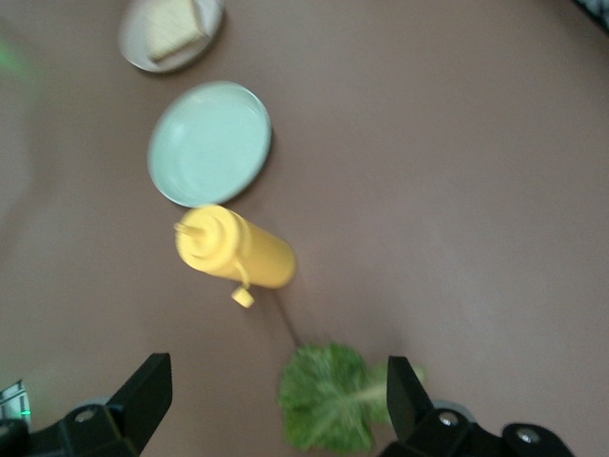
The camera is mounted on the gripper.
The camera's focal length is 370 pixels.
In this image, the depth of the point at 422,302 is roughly 41.5 centimetres.
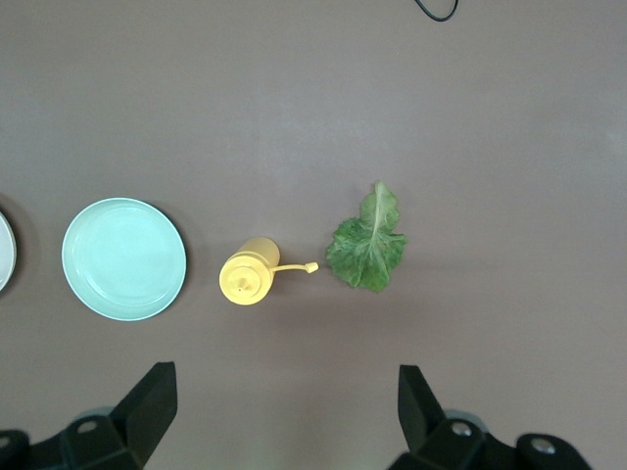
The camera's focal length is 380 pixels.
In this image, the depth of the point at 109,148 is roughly 59.7 centimetres.
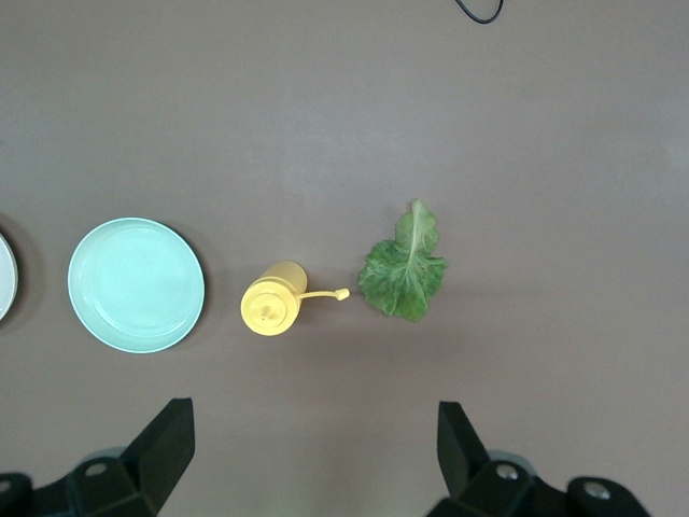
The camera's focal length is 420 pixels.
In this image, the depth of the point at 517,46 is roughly 56.8 centimetres.
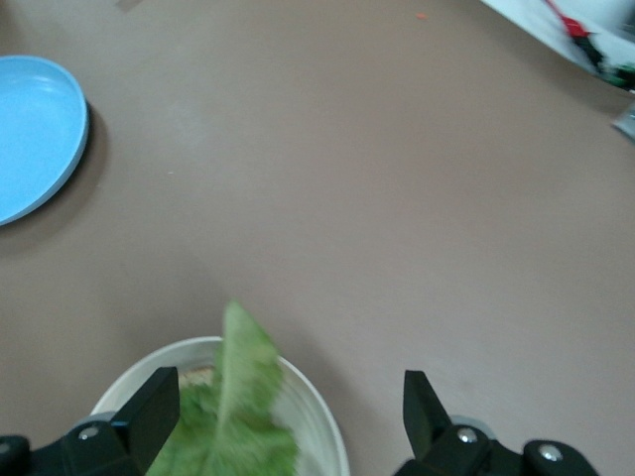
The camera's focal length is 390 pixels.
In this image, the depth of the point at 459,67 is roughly 39.0 centimetres.
